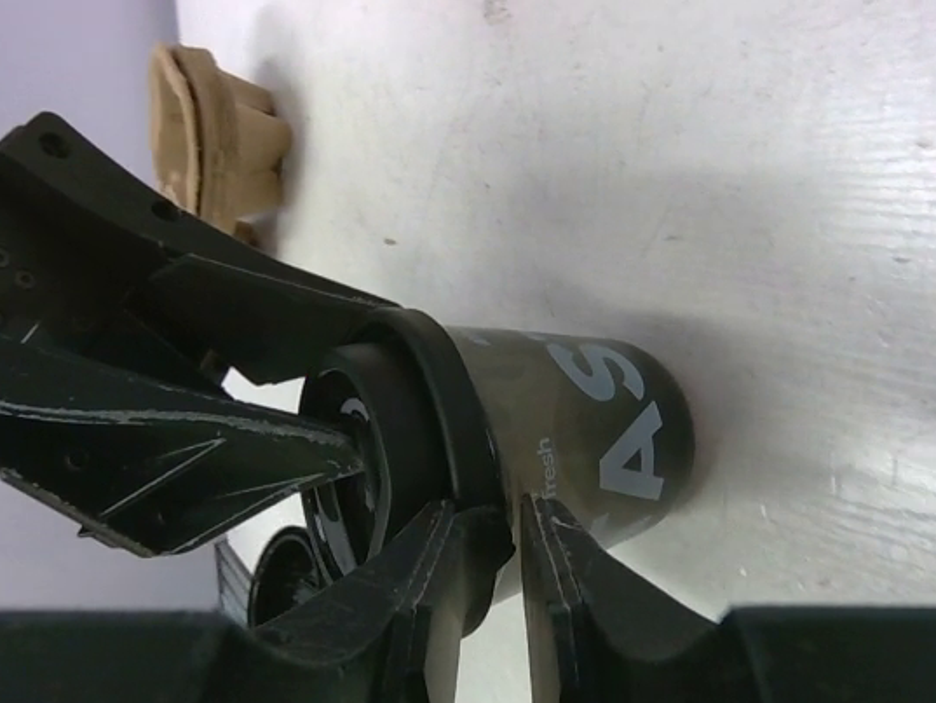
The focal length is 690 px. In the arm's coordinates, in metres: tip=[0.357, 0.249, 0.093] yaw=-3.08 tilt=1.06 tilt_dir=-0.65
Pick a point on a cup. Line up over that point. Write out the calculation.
Cup: at (614, 436)
Going straight down, the gripper lands at: (487, 484)
Gap right in the image ≈ -0.008 m, after correcting for the viewing angle (in raw pixels, the point is right of the landing spot)
Gap up in the image ≈ 0.000 m
Image right, in the arm's axes = (cos(yaw), sin(yaw)) = (cos(-3.08), sin(-3.08)) = (-0.998, -0.062)
Image up, in the arm's axes = (-sin(yaw), cos(yaw)) = (0.062, -0.998)
Move = gap right × image right + gap up × image up = -0.008 × (-0.998, -0.062) + 0.000 × (0.062, -0.998) = (0.008, 0.000) m
Target = tip + move = (0.357, 0.249) + (0.008, 0.000) = (0.365, 0.249) m
Distance to move = √(0.008² + 0.000²) = 0.008 m
Lined up before the move (within 0.02 m)? 0.008 < 0.02, so yes
